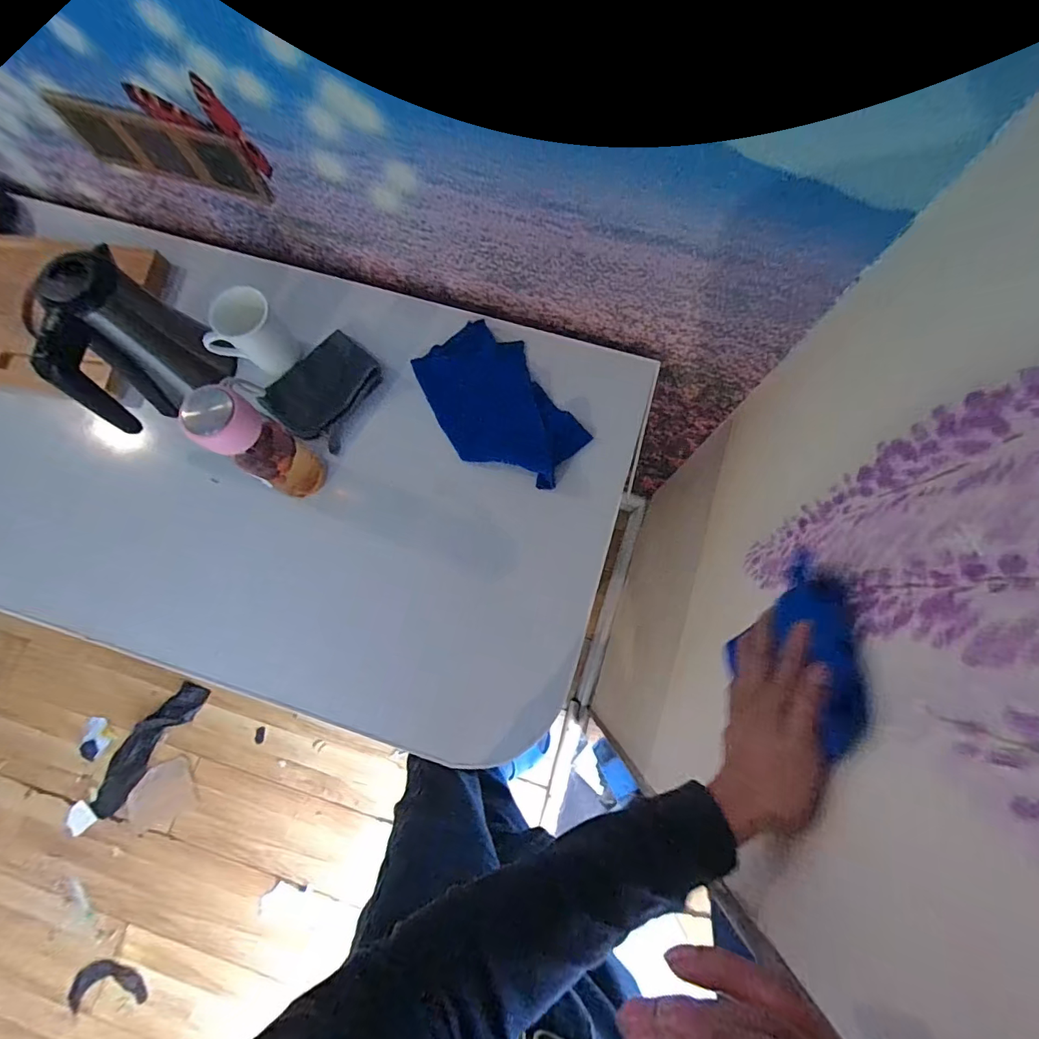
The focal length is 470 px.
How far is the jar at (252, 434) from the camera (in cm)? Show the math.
Edge pixels: (188, 394), (317, 493)
Actual size ≈ 18.8 cm
Apparent size = √((317 − 188)² + (493 − 394)²) = 163 px
Depth = focal length × actual size / apparent size = 470 × 18.8 / 163 = 54.2 cm
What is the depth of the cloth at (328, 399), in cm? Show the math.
Edge pixels: (352, 338), (293, 435)
Actual size ≈ 16.1 cm
Apparent size = √((352 − 293)² + (435 − 338)²) = 114 px
Depth = focal length × actual size / apparent size = 470 × 16.1 / 114 = 66.4 cm
